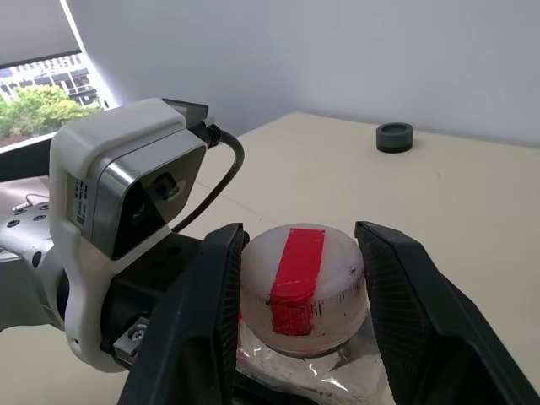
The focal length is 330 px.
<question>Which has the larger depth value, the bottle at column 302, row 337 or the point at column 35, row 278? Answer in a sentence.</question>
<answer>Seen from the camera, of the bottle at column 302, row 337 and the point at column 35, row 278 the further one is the point at column 35, row 278.</answer>
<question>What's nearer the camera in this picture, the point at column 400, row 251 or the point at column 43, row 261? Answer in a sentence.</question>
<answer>From the camera's viewpoint, the closer of the point at column 400, row 251 and the point at column 43, row 261 is the point at column 400, row 251.</answer>
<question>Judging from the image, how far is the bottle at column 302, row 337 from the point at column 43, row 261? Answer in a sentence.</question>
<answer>Measured point to point, the bottle at column 302, row 337 and the point at column 43, row 261 are 12 cm apart.</answer>
